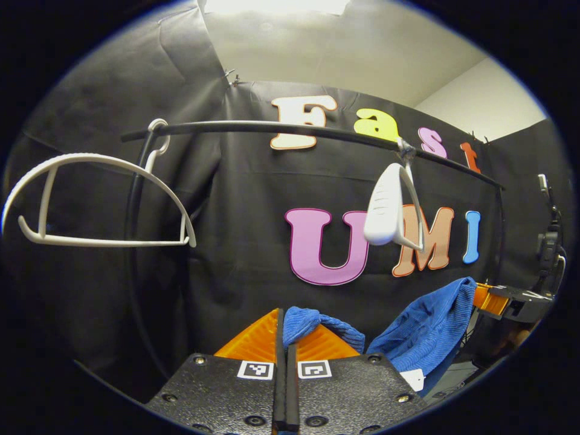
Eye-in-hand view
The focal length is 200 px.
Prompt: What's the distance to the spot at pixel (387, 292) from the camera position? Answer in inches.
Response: It's 22.9 inches away.

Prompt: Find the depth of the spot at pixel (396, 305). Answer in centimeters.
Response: That's 57.4 centimeters.

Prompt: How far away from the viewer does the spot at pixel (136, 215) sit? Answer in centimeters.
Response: 17.5 centimeters from the camera.

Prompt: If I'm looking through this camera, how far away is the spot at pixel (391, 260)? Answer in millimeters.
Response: It's about 594 millimeters away.

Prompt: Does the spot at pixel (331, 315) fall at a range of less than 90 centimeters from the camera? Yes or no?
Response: Yes.

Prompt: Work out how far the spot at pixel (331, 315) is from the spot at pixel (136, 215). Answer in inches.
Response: Close to 25.2 inches.

